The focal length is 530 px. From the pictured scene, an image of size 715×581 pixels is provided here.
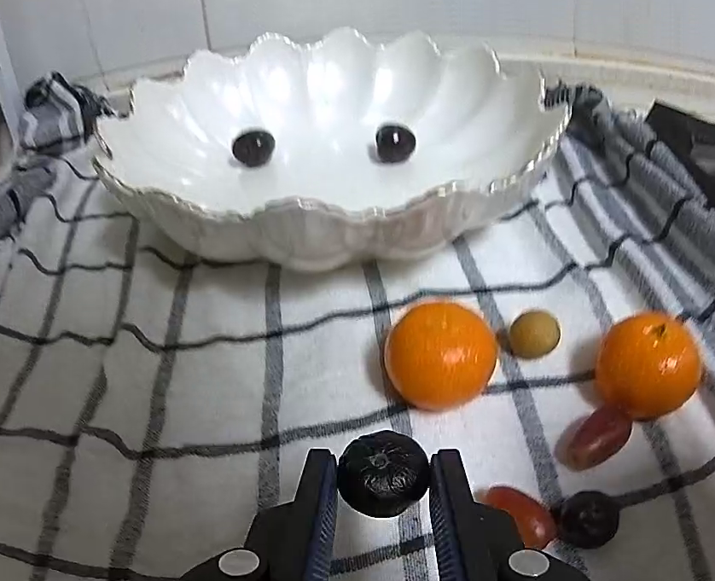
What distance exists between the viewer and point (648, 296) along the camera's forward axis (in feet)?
0.792

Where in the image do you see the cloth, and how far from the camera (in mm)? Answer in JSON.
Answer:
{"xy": [47, 432], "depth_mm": 206}

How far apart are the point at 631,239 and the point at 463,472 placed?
219 mm

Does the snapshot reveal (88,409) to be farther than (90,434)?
Yes

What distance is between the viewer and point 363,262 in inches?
11.15

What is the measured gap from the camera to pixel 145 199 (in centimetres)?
22.4

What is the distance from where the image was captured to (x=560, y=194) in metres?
0.333

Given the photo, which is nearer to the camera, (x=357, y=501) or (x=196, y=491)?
(x=357, y=501)

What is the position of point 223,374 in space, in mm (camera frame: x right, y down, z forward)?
(-61, 37, 229)

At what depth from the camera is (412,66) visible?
0.399m

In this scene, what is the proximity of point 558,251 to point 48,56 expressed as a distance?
464mm

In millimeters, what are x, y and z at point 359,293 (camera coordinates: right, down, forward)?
(1, 2, 265)

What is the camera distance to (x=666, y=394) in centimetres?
18.2

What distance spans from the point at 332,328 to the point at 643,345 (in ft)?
0.461

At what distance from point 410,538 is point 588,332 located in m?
0.132

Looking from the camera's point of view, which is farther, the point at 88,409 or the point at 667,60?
the point at 667,60

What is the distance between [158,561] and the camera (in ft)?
0.529

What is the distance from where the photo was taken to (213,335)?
247mm
